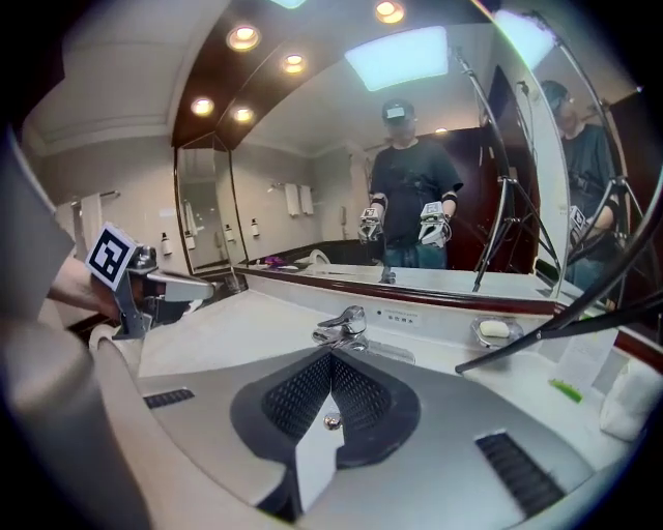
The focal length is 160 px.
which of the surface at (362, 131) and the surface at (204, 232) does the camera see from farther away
the surface at (362, 131)
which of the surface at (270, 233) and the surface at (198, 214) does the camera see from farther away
the surface at (270, 233)
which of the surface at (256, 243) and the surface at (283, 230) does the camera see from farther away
the surface at (283, 230)
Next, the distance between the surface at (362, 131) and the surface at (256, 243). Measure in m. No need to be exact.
1.8 m
